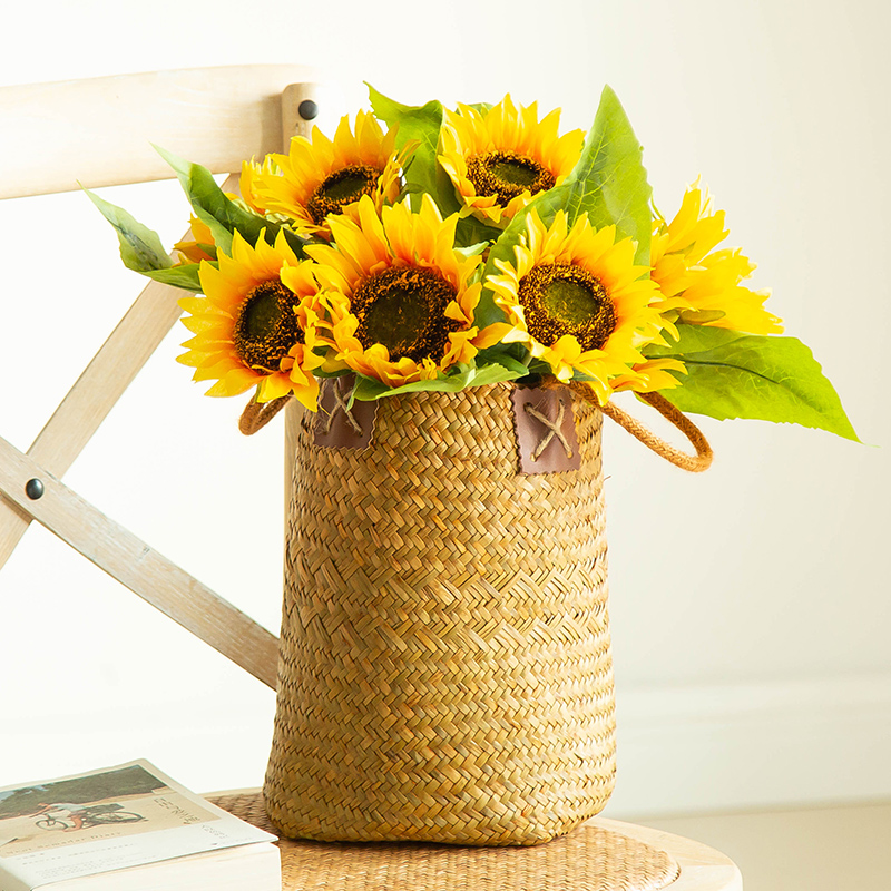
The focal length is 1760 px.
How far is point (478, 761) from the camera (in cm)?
111.1
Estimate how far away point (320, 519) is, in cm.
115.6
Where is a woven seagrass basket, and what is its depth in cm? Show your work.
Pixel: (441, 632)
Edge pixels: (431, 839), (454, 394)
Apparent span = √((454 − 431)² + (839 − 394)²) = 446 px
Physical span ≈ 28.4 cm
Depth = focal length × physical span / apparent span = 1760 × 28.4 / 446 = 112.1 cm
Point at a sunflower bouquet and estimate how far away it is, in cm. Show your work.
Pixel: (475, 271)
Edge pixels: (101, 209), (814, 360)
Apparent span = √((814 − 101)² + (360 − 209)²) = 729 px
Physical span ≈ 45.2 cm
Depth = focal length × physical span / apparent span = 1760 × 45.2 / 729 = 109.1 cm
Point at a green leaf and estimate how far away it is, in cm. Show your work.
Pixel: (589, 194)
Edge pixels: (476, 319), (638, 143)
Apparent span = √((638 − 476)² + (319 − 143)²) = 239 px
Physical span ≈ 14.7 cm
Depth = focal length × physical span / apparent span = 1760 × 14.7 / 239 = 108.3 cm
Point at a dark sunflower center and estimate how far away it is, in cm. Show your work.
Pixel: (405, 312)
Edge pixels: (353, 294), (457, 330)
Apparent span = √((457 − 353)² + (330 − 294)²) = 110 px
Physical span ≈ 6.6 cm
Depth = focal length × physical span / apparent span = 1760 × 6.6 / 110 = 105.6 cm
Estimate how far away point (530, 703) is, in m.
1.120
